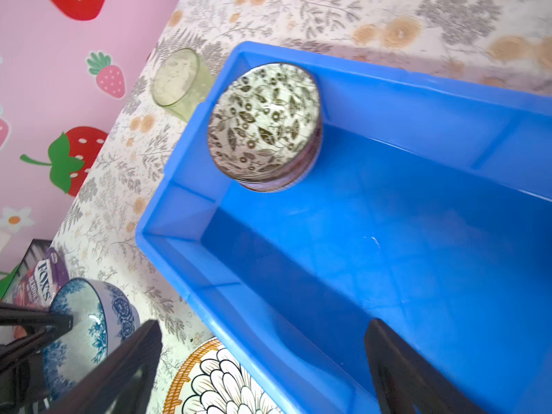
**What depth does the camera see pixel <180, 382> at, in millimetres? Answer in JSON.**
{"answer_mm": 256}

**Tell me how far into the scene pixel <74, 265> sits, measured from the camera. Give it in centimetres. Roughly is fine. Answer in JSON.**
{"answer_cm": 44}

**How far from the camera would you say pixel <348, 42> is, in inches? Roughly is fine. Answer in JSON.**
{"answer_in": 12}

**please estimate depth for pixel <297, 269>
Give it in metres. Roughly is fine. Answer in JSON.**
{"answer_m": 0.27}

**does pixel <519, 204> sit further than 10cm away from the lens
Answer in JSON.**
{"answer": true}

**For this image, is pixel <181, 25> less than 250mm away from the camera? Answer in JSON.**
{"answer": false}

